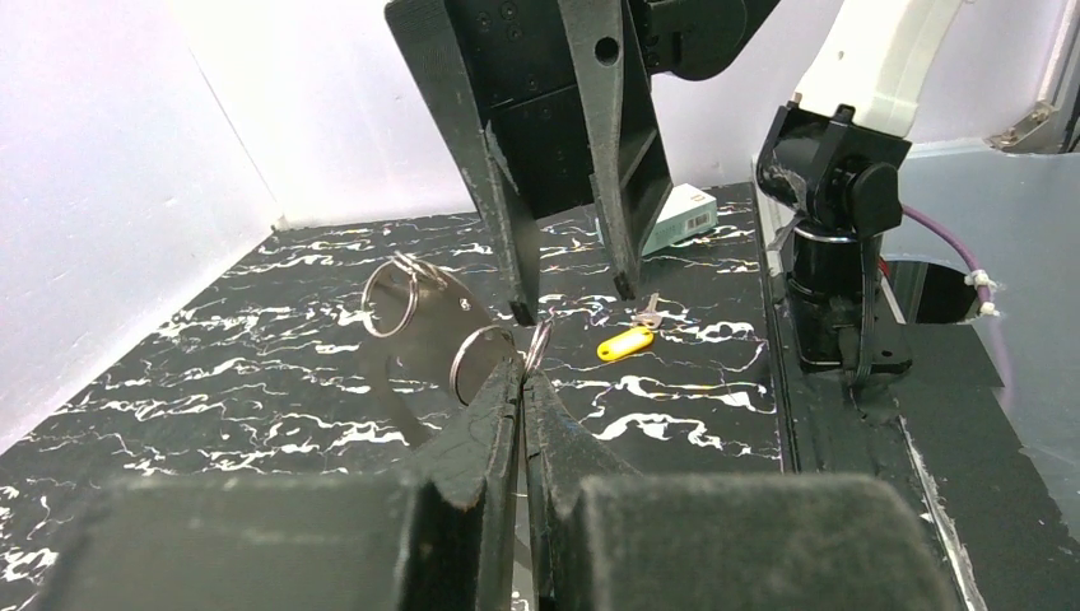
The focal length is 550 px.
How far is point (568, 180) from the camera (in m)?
0.22
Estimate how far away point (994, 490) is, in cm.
29.1
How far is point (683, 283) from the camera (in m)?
0.51
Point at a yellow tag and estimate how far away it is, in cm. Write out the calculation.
Location: (632, 340)
Endpoints: (598, 357), (651, 331)
Size in the image = sqrt((651 - 598)^2 + (357 - 331)^2) = 59 px
Real size ≈ 5.0 cm
Distance from the camera = focal length * real size / size in the image = 550 * 5.0 / 59 = 46.6 cm
